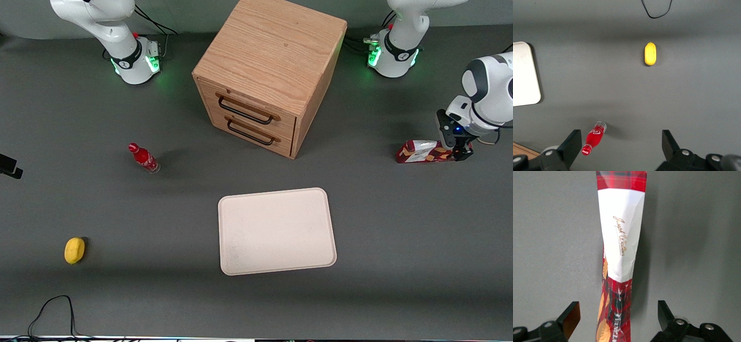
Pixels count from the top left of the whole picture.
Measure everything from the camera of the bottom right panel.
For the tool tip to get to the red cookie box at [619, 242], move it 0.6 cm to the right, 7.3 cm up and 4.6 cm back.
